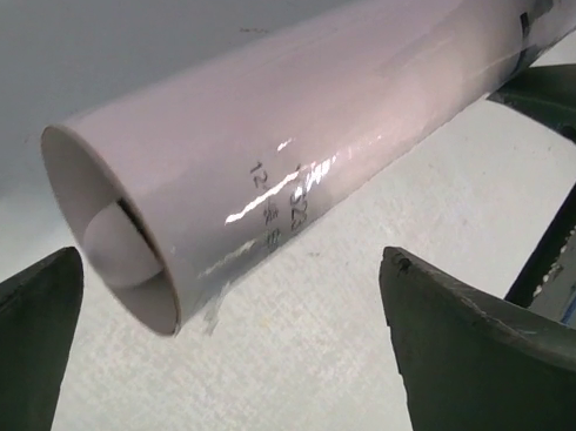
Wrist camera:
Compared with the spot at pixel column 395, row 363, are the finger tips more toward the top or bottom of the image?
top
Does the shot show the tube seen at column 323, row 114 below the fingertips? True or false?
false
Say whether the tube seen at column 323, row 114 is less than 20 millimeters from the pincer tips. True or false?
false
